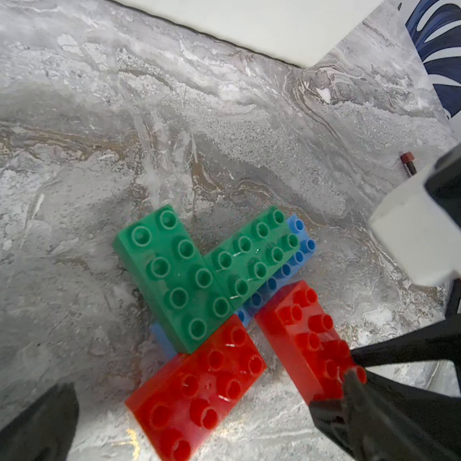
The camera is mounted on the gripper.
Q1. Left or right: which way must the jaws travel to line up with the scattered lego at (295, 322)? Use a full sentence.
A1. For alignment with the scattered lego at (295, 322), the direction of travel is right.

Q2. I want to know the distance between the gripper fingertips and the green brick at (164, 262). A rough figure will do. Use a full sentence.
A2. Right now, the green brick at (164, 262) is 6 cm from the gripper tips.

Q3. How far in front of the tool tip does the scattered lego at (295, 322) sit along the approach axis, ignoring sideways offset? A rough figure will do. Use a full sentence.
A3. In the gripper's forward direction, the gap from the tips to the scattered lego at (295, 322) measures 6 cm.

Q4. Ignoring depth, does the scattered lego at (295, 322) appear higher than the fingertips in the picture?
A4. Yes.

